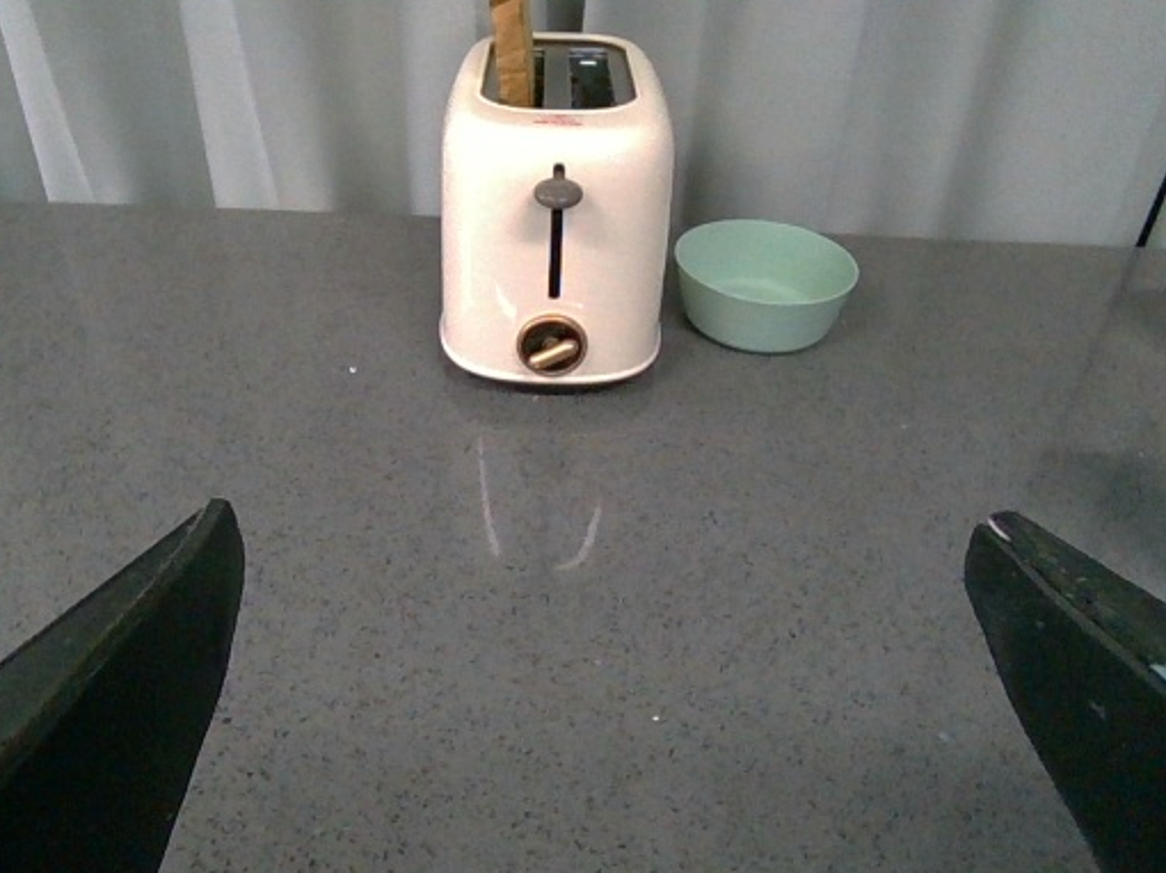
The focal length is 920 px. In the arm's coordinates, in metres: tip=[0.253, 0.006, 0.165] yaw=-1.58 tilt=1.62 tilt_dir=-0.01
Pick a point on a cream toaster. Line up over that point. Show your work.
Cream toaster: at (554, 190)
Where the gripper would land: below the picture
Error right in the picture ≈ 0.013 m
Error up in the picture ≈ 0.359 m
Picture right, in the arm's axes = (cos(yaw), sin(yaw)) = (cos(-1.58), sin(-1.58)) = (-0.009, -1.000)
Picture up, in the arm's axes = (-sin(yaw), cos(yaw)) = (1.000, -0.009)
Move = error right × picture right + error up × picture up = 0.013 × (-0.009, -1.000) + 0.359 × (1.000, -0.009) = (0.359, -0.016) m
New position = tip + move = (0.253, 0.006) + (0.359, -0.016) = (0.612, -0.010) m
Distance to move = √(0.359² + (-0.016)²) = 0.359 m
Lined up before moving (within 0.02 m)? 0.359 ≥ 0.02, so no
